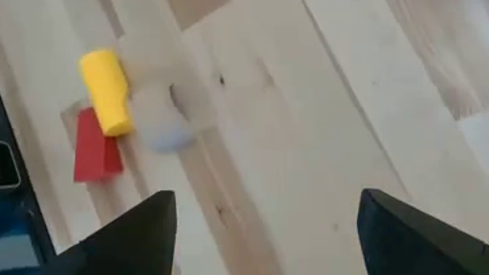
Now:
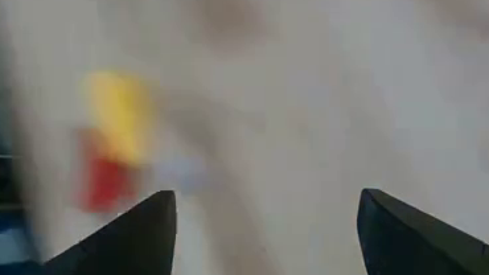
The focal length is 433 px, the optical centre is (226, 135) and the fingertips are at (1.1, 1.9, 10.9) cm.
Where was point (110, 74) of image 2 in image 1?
[96, 53]
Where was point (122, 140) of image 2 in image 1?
[113, 112]
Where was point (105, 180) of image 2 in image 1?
[100, 153]
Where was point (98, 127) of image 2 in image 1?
[91, 103]
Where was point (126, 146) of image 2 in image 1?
[118, 117]
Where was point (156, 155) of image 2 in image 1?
[145, 123]
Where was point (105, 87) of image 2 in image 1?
[92, 65]
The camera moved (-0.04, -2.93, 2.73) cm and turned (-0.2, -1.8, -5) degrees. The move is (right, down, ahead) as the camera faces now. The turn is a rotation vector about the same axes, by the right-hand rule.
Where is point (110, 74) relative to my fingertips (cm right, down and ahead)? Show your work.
In image 1: (96, 53)
Lens distortion: small
With the camera's turn undone = (96, 53) rotated by (0.2, 1.8, 5) degrees = (118, 42)
Parallax in y = 42 - 74 = -32 px
Pixels from centre = 42 - 135 = -93 px
Depth = (focal length * move down - pixels from centre * move ahead) / parallax = (433 * (-2.93) - (-93) * 2.73) / (-32) = (-1268.69 - (-253.89)) / (-32) = -1014.8 / (-32) = 31.7 cm
Right of the camera = (x - centre x) * depth / focal length = (110 - 226) * 31.7 / 433 = -8.5 cm
Down from the camera = (y - centre y) * depth / focal length = (74 - 135) * 31.7 / 433 = -4.5 cm
Offset = (right, down, depth) - fingertips = (-8.5, -4.5, 31.7) - (1.1, 1.9, 10.9) = (-9.6, -6.4, 20.8) cm
Is that point where the fingertips would close? no
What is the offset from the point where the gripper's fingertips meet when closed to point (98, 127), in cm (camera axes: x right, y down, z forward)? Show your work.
In image 1: (91, 103)
Lens distortion: small
With the camera's turn undone = (91, 103) rotated by (0.2, 1.8, 5) degrees = (109, 91)
Parallax in y = 91 - 127 = -36 px
Pixels from centre = 91 - 135 = -44 px
Depth = (focal length * move down - pixels from centre * move ahead) / parallax = (433 * (-2.93) - (-44) * 2.73) / (-36) = (-1268.69 - (-120.12)) / (-36) = -1148.57 / (-36) = 31.9 cm
Right of the camera = (x - centre x) * depth / focal length = (98 - 226) * 31.9 / 433 = -9.4 cm
Down from the camera = (y - centre y) * depth / focal length = (127 - 135) * 31.9 / 433 = -0.6 cm
Offset = (right, down, depth) - fingertips = (-9.4, -0.6, 31.9) - (1.1, 1.9, 10.9) = (-10.5, -2.5, 21.0) cm
Is that point where the fingertips would close? no
